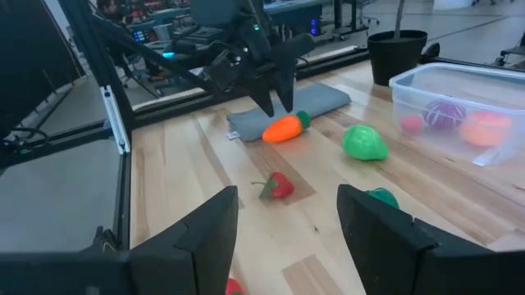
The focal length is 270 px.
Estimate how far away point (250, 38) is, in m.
0.384
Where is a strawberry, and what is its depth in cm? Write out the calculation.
Location: (277, 189)
Edges: (264, 184), (292, 186)
Size in the image = √((292 − 264)² + (186 − 184)²) = 28 px
Actual size ≈ 3.6 cm
Depth = focal length × actual size / size in the image = 270 × 3.6 / 28 = 34.7 cm
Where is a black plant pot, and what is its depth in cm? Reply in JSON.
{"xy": [394, 54], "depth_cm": 55.1}
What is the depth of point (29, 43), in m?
3.562
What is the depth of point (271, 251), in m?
0.277
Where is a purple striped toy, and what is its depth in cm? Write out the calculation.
Location: (444, 114)
Edges: (423, 115), (465, 115)
Size in the image = 465 − 423 = 42 px
Actual size ≈ 5.1 cm
Depth = focal length × actual size / size in the image = 270 × 5.1 / 42 = 32.8 cm
